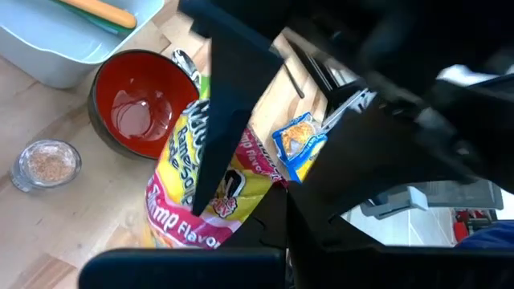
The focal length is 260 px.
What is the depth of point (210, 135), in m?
0.09
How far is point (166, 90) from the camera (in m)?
0.30
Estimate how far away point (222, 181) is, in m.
0.11
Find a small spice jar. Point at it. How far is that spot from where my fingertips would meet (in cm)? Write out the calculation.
Where the fingertips would meet: at (283, 192), depth ≈ 11.0 cm
Small spice jar: at (46, 165), depth ≈ 19.2 cm
Forward = object depth - fingertip depth = 19.2 - 11.0 = 8.2 cm
Right of the fingertips ≈ -16.8 cm
Down from the fingertips ≈ -0.5 cm
Straight-line distance = sqrt(forward^2 + right^2 + down^2) = sqrt(8.2^2 + (-16.8)^2 + (-0.5)^2) = 18.7 cm
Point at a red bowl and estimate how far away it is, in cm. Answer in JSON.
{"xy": [143, 91], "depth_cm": 28.2}
